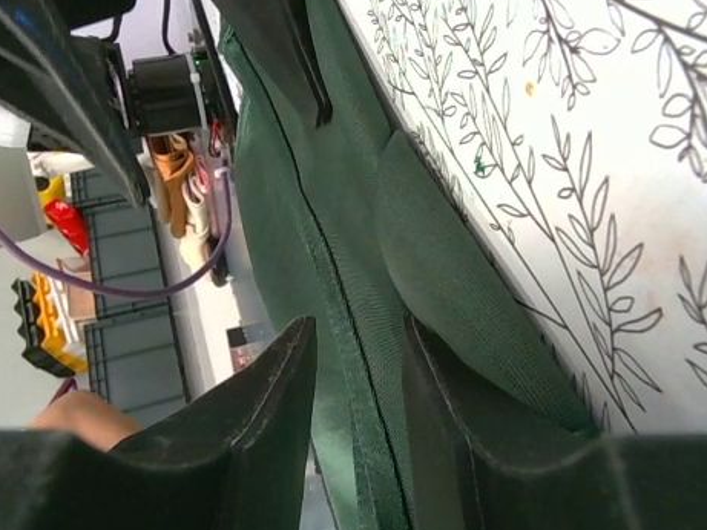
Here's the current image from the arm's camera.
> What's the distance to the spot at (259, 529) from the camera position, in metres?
0.071
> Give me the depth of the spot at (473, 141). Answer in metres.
0.109
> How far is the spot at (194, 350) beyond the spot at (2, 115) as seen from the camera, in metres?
2.198
